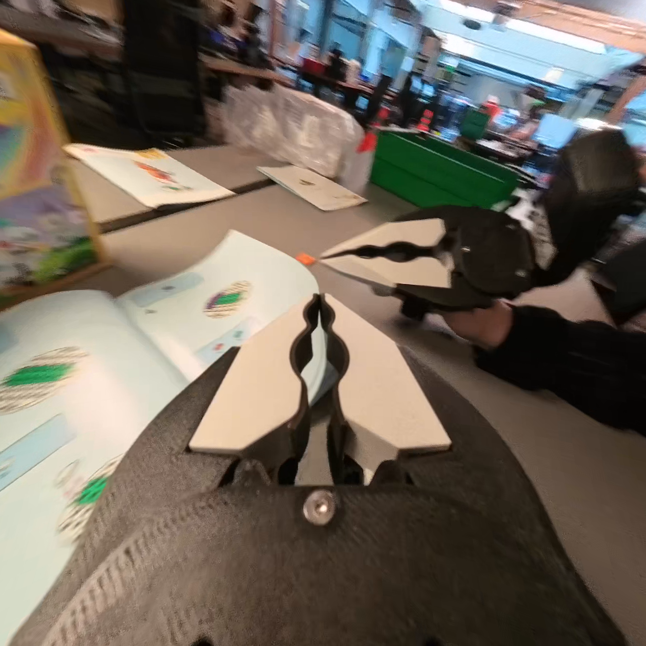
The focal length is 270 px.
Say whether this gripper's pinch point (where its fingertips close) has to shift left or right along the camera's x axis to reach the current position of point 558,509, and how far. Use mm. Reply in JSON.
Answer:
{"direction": "right", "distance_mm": 162}

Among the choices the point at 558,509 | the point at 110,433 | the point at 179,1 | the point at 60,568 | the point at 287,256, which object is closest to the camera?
the point at 60,568

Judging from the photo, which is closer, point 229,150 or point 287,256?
point 287,256

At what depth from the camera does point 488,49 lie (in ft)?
15.149

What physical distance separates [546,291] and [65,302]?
0.601 metres

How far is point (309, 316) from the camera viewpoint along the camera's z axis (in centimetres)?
11.7

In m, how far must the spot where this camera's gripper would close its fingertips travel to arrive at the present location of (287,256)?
0.161

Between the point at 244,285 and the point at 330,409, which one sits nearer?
the point at 330,409

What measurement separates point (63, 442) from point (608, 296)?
3.871 ft

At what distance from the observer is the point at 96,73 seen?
1.520 metres

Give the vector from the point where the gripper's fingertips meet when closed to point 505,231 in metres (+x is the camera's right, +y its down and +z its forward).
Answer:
(0.143, -0.056, 0.059)

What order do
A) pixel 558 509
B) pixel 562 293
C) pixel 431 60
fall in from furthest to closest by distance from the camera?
pixel 431 60
pixel 562 293
pixel 558 509

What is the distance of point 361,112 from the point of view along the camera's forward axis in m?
4.240

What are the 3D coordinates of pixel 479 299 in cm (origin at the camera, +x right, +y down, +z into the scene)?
(11.7, -1.8, 20.3)

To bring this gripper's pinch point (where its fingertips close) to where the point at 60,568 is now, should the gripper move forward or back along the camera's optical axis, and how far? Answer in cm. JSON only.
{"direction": "back", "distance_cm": 4.0}

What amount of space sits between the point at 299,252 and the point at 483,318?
21.6 cm

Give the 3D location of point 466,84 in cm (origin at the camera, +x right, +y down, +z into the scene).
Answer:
(244.7, -404.9, 461.0)

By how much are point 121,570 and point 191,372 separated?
0.145m

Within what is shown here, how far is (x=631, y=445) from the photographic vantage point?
0.814 feet

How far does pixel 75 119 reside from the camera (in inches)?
91.84

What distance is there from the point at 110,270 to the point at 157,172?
0.767ft

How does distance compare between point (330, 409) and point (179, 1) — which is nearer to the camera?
point (330, 409)

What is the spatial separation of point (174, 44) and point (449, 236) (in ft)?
7.199

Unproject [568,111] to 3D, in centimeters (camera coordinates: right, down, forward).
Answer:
(399.5, -343.6, 441.1)

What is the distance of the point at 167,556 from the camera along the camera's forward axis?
44 millimetres

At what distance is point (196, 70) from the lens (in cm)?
170.2

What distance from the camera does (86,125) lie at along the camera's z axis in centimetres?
231.1
